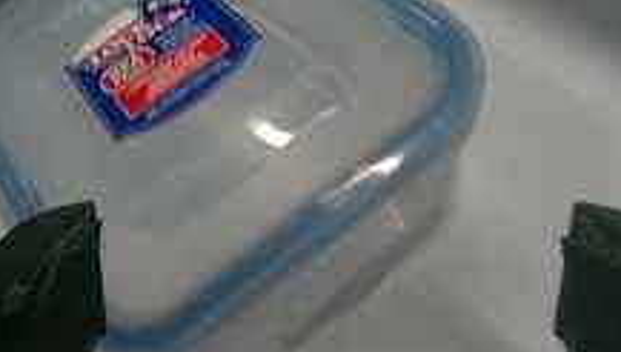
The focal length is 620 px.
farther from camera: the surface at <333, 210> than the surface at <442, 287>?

no

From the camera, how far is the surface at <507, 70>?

It's 17.4 centimeters away.

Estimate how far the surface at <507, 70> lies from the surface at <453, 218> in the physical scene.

Around 4.8 centimeters.

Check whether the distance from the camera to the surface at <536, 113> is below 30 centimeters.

yes

